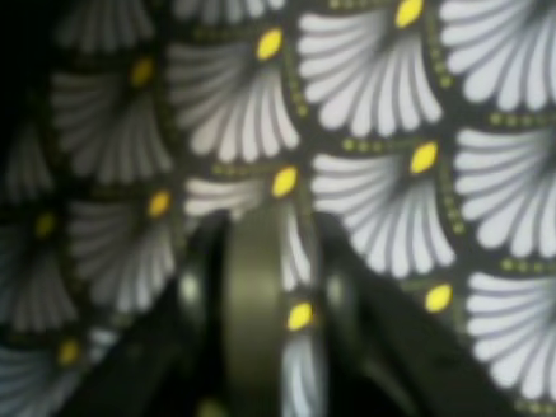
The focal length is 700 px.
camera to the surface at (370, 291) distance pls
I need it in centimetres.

About 9.3 cm.

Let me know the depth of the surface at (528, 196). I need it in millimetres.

About 131 mm.

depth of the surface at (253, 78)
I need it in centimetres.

Roughly 14.4 cm from the viewpoint.

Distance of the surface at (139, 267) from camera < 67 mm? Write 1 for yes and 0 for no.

0

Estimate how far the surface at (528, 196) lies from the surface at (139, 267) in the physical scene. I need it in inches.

They're about 3.2 in apart.

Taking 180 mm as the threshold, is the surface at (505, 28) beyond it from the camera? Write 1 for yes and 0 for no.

0

